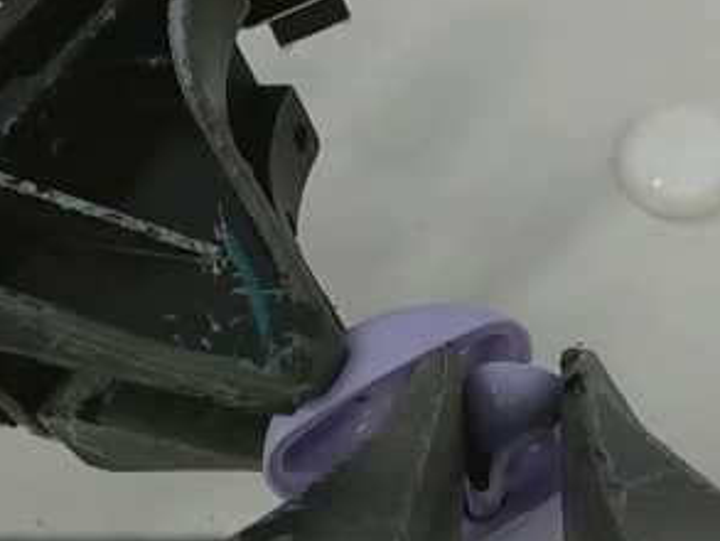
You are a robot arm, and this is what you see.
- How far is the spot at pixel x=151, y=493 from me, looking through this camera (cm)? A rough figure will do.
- 37 cm
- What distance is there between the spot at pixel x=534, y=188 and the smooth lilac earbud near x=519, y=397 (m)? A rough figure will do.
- 0.26 m
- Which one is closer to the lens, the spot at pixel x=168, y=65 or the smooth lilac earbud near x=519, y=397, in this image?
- the smooth lilac earbud near x=519, y=397
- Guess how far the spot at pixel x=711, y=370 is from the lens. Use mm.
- 324 mm
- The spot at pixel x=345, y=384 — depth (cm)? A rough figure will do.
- 15 cm
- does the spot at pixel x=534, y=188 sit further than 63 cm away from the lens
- nope
